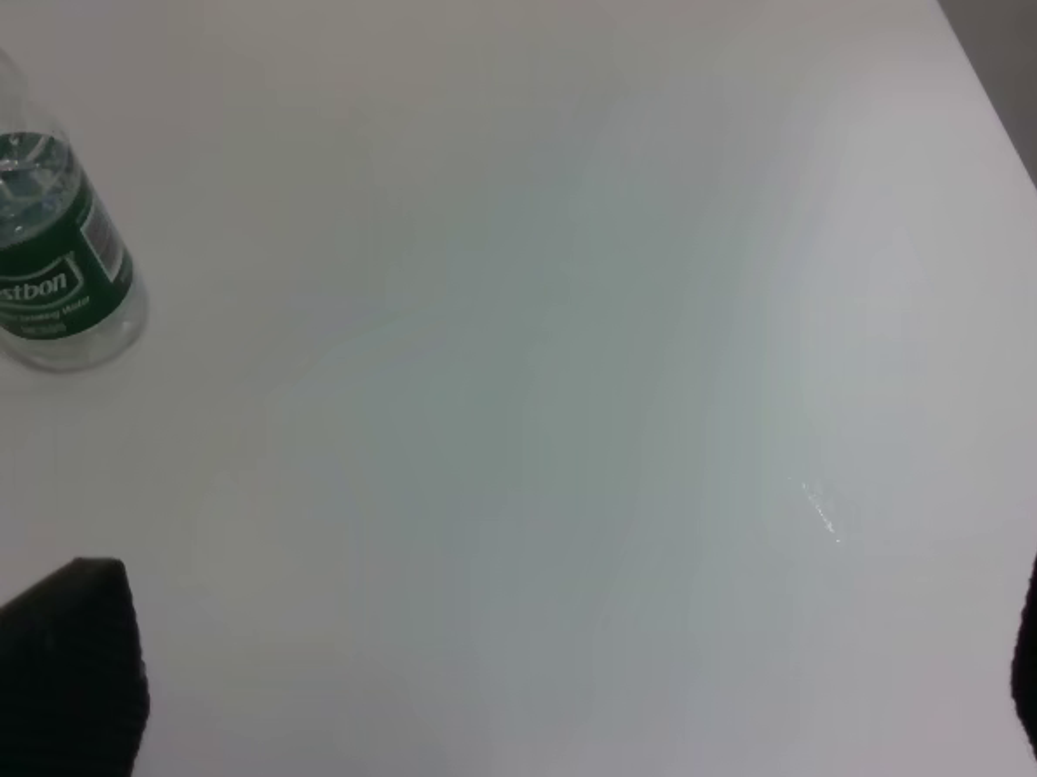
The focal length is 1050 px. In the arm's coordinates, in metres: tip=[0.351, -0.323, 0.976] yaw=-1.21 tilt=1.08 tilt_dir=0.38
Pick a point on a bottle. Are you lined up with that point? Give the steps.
Bottle: at (56, 258)
Spot straight below the gripper: below the image
Gap right in the image ≈ -0.174 m
Gap up in the image ≈ 0.202 m
Image right, in the arm's axes = (cos(yaw), sin(yaw)) = (cos(-1.21), sin(-1.21)) = (0.353, -0.936)
Image up, in the arm's axes = (-sin(yaw), cos(yaw)) = (0.936, 0.353)
Move = gap right × image right + gap up × image up = -0.174 × (0.353, -0.936) + 0.202 × (0.936, 0.353) = (0.128, 0.234) m
New position = tip + move = (0.351, -0.323) + (0.128, 0.234) = (0.479, -0.089) m
Length of the move = √(0.128² + 0.234²) = 0.267 m
Lined up (within 0.02 m)? 0.267 ≥ 0.02, so no
